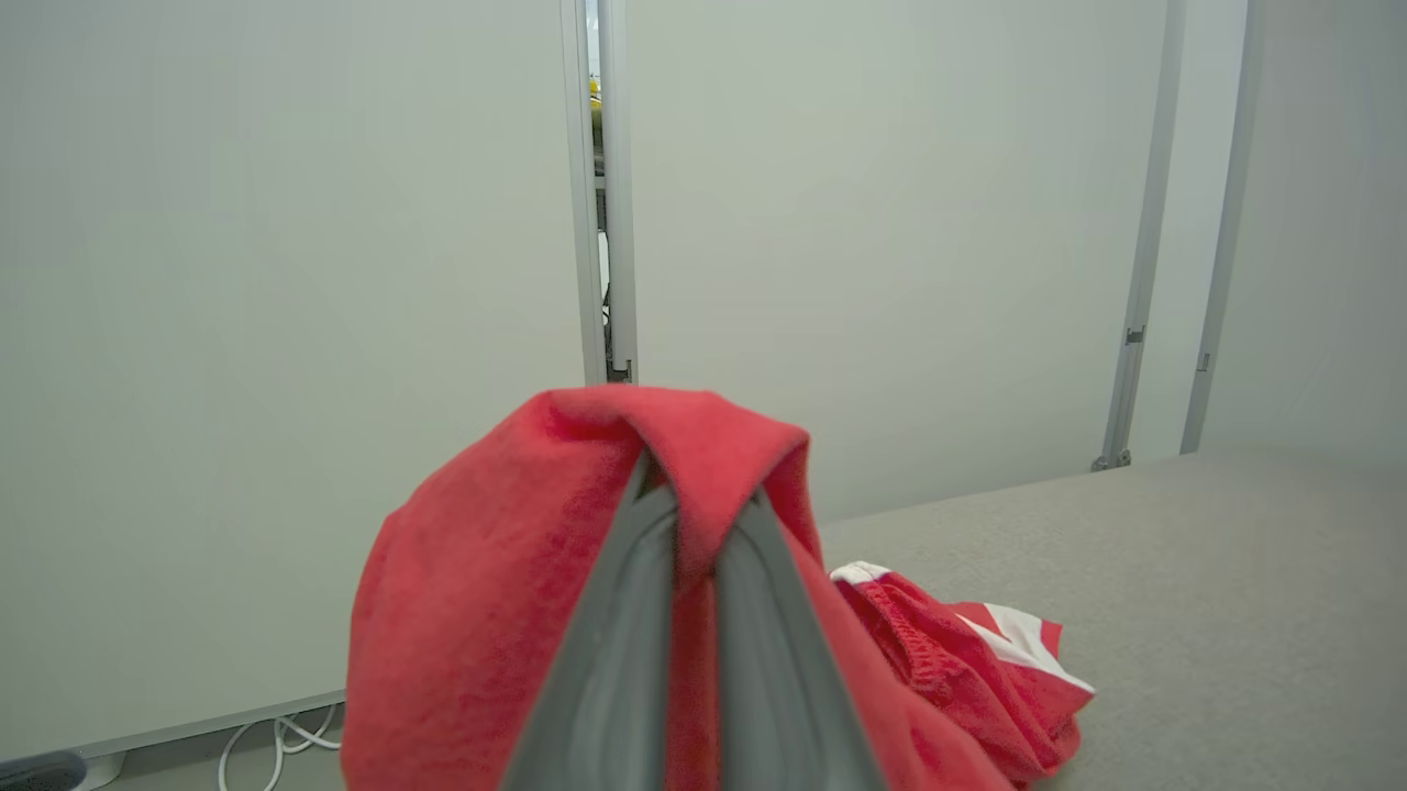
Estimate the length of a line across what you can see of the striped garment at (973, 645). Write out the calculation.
Real size: about 12.9 cm
Edge pixels: (896, 572), (1078, 745)
Size in the image = sqrt((1078 - 896)^2 + (745 - 572)^2) = 251 px
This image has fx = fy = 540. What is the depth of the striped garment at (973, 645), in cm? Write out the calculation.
Depth = focal length * real size / size in the image = 540 * 12.9 / 251 = 27.8 cm
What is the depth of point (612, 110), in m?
0.677
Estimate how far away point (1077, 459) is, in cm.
115.7
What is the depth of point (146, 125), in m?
0.522
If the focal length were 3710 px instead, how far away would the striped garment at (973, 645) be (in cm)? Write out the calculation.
Depth = focal length * real size / size in the image = 3710 * 12.9 / 251 = 190.7 cm
